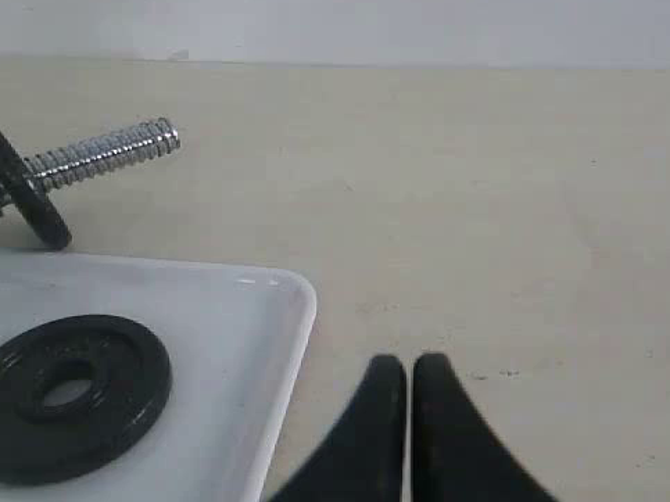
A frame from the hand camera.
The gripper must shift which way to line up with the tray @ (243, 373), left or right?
left
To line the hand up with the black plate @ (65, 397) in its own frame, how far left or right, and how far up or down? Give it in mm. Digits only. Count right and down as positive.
(-162, 118)
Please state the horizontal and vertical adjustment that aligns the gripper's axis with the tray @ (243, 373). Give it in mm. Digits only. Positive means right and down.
(-83, 115)
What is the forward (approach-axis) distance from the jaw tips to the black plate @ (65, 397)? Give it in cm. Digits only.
17.3
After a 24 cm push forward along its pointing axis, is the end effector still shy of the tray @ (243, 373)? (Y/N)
N
